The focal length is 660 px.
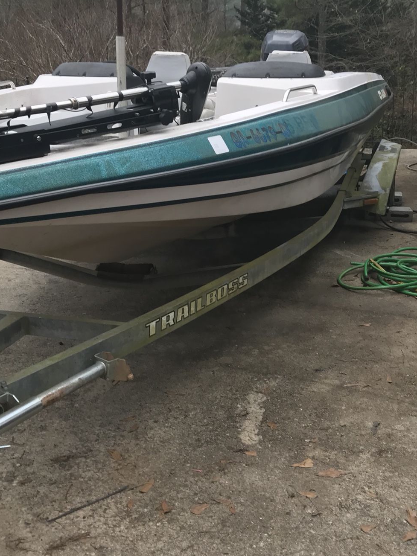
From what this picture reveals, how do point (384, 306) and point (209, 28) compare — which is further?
point (209, 28)

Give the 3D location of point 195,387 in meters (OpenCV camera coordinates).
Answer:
(-0.06, 0.46, 2.81)

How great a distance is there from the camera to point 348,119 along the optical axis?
3.82 meters

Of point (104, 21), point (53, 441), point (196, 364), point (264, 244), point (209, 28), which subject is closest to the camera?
point (53, 441)

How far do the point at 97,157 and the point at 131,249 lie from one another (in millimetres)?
771

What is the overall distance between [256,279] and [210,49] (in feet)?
30.6

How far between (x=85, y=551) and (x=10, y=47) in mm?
9697

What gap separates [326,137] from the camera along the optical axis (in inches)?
135

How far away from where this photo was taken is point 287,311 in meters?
3.56

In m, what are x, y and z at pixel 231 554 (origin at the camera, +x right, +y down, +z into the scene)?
(0.06, 0.77, 1.89)

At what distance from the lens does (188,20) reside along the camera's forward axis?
11539 mm

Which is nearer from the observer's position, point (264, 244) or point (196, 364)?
point (196, 364)

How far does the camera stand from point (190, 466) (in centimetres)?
228

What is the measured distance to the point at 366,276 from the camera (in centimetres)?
393

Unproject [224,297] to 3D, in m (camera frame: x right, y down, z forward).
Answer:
(0.07, 0.08, 2.80)

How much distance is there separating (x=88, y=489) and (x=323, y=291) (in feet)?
6.72

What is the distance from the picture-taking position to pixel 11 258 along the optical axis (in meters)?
2.67

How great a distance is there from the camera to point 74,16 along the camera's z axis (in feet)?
31.9

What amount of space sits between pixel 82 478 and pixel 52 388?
0.46 m

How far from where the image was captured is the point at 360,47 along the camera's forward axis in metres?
13.6

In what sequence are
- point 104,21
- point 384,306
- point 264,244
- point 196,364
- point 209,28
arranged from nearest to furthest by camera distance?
1. point 196,364
2. point 384,306
3. point 264,244
4. point 104,21
5. point 209,28

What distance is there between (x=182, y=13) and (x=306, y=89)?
9.72 m
